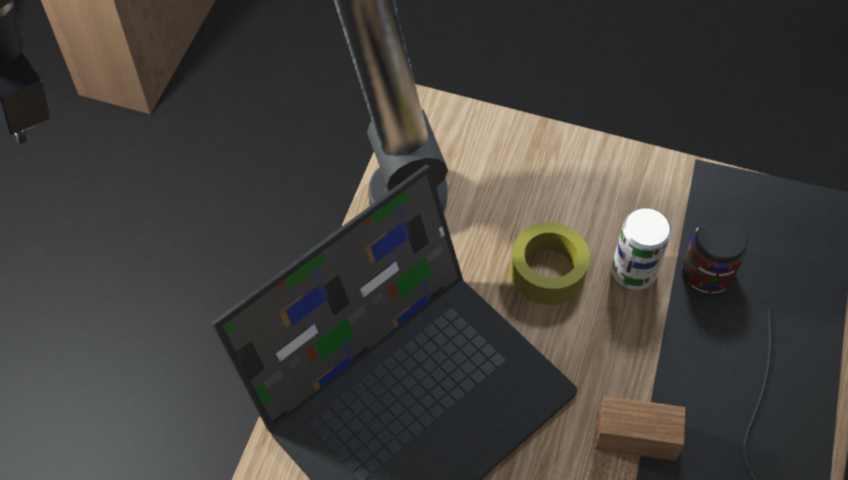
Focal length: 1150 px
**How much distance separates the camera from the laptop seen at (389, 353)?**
1.60 meters.

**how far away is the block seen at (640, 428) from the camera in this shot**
1.49 meters.

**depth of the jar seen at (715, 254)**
1.58 meters.

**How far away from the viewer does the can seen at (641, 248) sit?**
1.57 meters.

